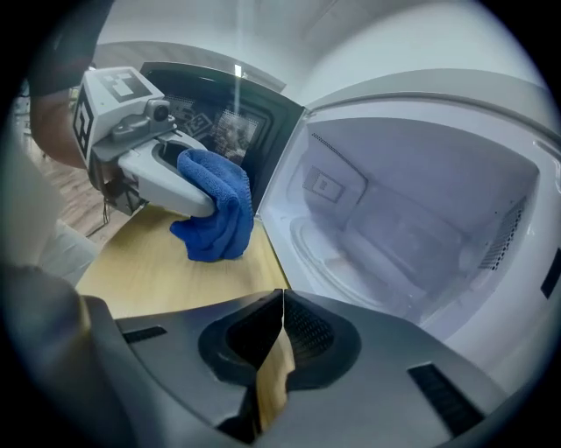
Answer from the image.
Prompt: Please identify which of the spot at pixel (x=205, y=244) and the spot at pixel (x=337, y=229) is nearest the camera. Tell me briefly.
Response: Looks like the spot at pixel (x=205, y=244).

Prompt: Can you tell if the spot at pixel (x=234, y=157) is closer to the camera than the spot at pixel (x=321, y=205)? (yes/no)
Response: Yes.

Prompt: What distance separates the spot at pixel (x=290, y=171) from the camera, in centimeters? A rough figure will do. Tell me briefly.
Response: 25 cm, roughly.

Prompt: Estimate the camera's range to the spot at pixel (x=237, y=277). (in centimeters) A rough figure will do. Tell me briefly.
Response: It's roughly 16 cm from the lens.

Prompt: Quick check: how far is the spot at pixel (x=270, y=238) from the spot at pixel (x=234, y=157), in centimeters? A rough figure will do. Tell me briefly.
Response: Straight line: 17 cm.

